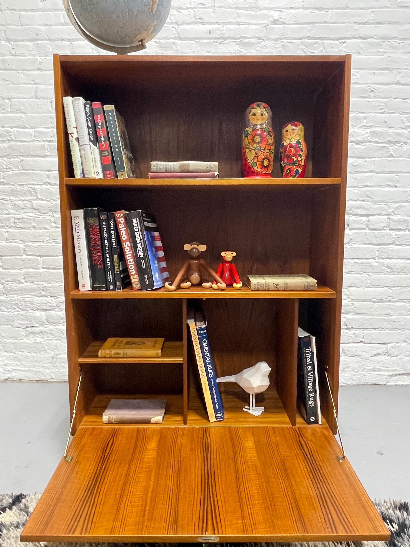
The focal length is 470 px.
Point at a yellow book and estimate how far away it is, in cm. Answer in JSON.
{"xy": [202, 369], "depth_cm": 132.8}
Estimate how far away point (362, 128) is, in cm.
166.1
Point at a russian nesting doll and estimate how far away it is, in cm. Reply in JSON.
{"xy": [258, 142], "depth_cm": 128.7}
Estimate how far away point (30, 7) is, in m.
1.623
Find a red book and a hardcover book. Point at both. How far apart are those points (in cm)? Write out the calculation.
Red book: pixel (127, 249), depth ~ 129.4 cm
Hardcover book: pixel (307, 378), depth ~ 131.4 cm
Difference in the image plane ~ 61.2 cm
Depth difference = 131.4 - 129.4 = 2.0 cm
Total distance = sqrt(difference in the image plane**2 + depth difference**2) = sqrt(61.2**2 + 2.0**2) = 61.2 cm
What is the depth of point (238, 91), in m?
1.418
